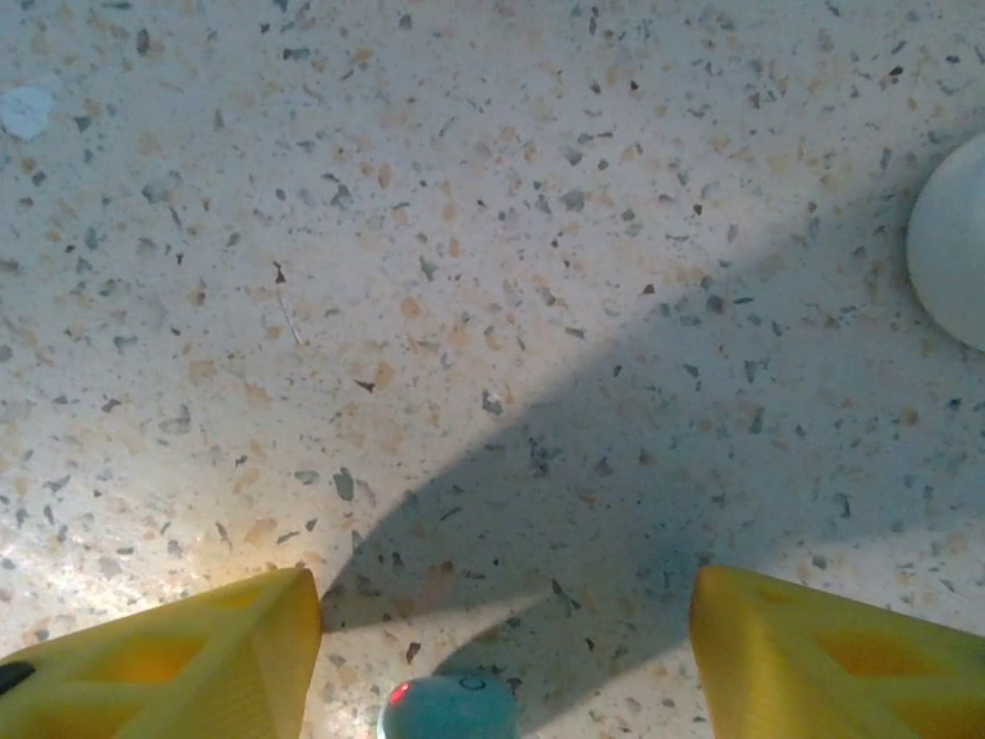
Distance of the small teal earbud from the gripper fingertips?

16 millimeters

